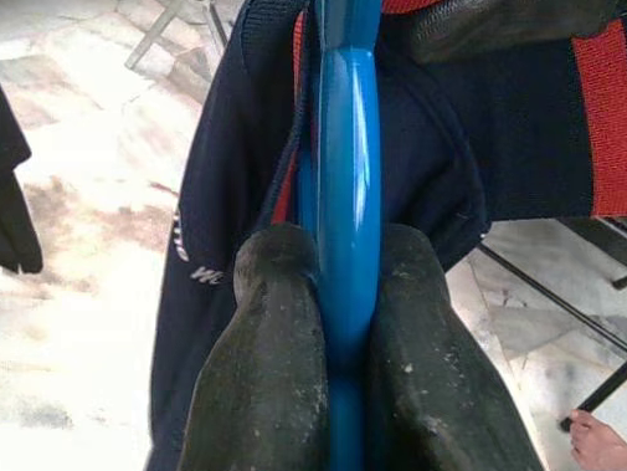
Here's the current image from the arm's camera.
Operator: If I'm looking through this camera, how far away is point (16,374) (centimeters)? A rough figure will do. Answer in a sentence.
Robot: The depth is 77 centimetres.
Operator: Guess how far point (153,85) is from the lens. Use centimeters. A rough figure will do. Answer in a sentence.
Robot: It's 119 centimetres away.
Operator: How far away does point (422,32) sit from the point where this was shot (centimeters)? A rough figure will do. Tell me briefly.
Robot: 14 centimetres or so.
